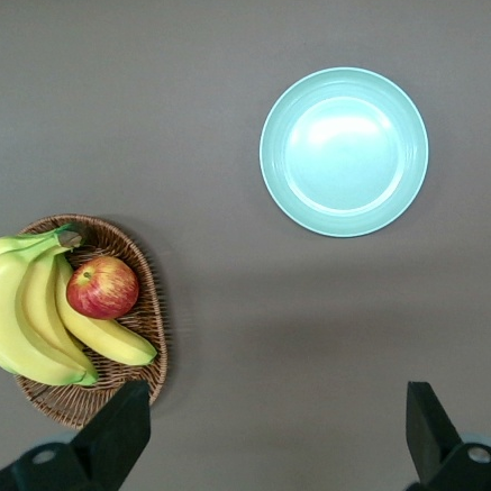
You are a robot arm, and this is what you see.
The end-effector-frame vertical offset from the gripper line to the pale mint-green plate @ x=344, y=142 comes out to five inches up.
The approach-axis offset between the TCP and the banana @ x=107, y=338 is fourteen inches.
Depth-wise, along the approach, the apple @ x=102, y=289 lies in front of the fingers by thirteen inches.
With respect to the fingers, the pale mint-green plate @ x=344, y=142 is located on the right.
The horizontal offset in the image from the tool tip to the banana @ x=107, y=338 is nine inches left.
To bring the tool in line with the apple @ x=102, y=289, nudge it left.
